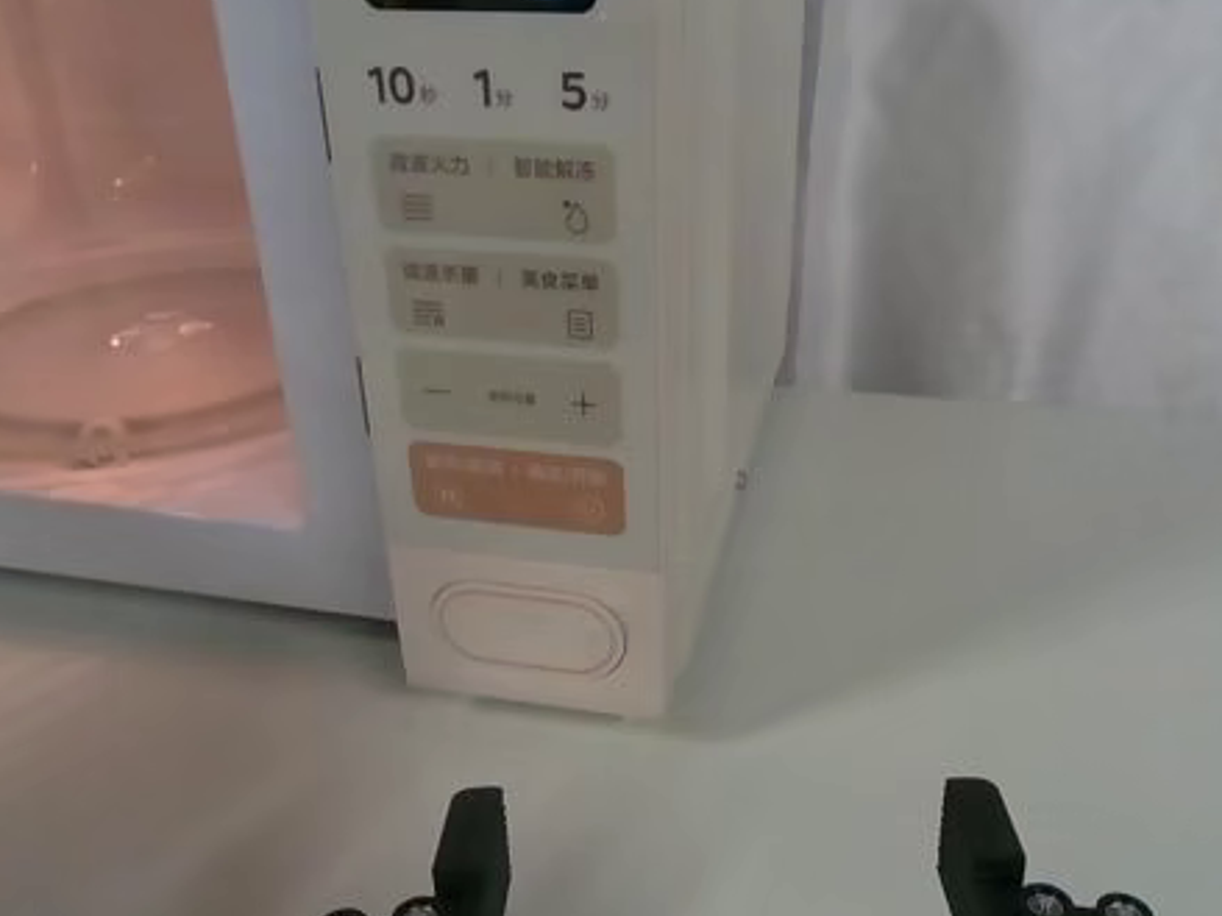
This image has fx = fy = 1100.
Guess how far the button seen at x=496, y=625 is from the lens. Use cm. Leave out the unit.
31.7
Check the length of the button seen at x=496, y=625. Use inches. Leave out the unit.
2.2
